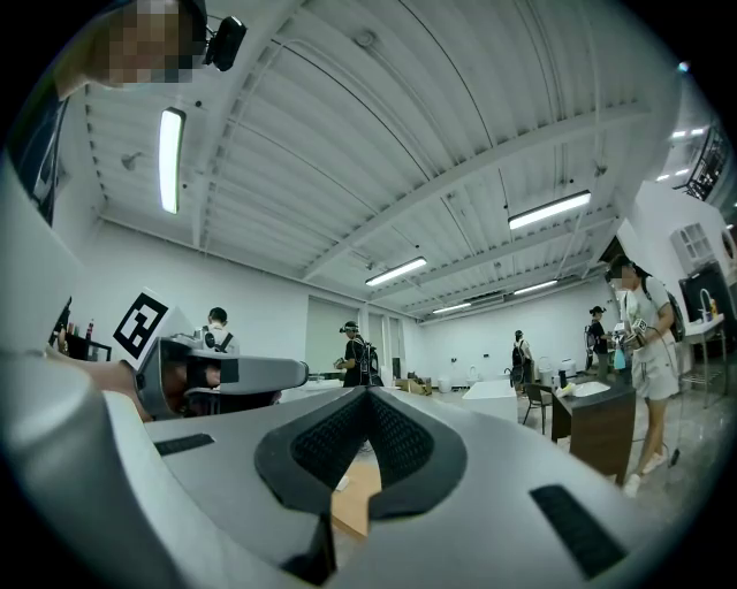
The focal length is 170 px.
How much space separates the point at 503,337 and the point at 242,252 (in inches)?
247.57

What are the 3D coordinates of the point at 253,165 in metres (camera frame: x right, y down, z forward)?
(-1.114, -1.334, 1.263)

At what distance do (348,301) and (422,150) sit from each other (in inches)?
134.67

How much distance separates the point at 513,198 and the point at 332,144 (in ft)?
7.187

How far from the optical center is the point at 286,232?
2.256 m

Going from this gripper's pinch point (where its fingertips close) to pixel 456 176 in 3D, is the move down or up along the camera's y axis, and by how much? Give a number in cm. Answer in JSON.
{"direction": "up", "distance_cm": 124.9}

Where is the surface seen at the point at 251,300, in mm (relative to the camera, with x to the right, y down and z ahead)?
(-1984, -19, 2657)

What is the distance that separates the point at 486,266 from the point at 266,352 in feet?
14.892

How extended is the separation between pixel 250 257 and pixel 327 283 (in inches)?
62.54

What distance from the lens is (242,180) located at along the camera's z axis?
54.41 inches

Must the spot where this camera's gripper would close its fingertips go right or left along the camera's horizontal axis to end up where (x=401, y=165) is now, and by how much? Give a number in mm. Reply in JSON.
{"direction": "right", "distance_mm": 325}

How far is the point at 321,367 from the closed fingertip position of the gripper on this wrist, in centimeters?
365.2

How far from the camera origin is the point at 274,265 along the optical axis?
2881 mm

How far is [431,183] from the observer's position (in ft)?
5.080

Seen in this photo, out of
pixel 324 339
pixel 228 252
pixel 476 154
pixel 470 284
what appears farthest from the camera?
pixel 470 284

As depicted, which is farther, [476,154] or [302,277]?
[302,277]

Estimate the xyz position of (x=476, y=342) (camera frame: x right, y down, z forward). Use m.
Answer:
(3.127, 1.173, 4.565)

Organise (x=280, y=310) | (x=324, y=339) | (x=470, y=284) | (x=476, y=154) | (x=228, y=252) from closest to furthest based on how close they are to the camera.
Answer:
(x=476, y=154) < (x=228, y=252) < (x=280, y=310) < (x=324, y=339) < (x=470, y=284)

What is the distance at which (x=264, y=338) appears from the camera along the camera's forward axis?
8.690 feet

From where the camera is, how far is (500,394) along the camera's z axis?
1.907m

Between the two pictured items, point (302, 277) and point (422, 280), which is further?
point (422, 280)

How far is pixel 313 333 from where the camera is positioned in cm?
347.2

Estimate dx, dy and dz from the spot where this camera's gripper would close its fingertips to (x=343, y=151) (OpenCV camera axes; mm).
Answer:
(-217, -1416, 1180)

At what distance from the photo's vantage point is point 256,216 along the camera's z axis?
1.904 meters

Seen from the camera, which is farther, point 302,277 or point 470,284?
point 470,284

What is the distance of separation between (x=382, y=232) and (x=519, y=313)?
14.361ft

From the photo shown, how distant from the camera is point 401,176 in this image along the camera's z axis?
155.4cm
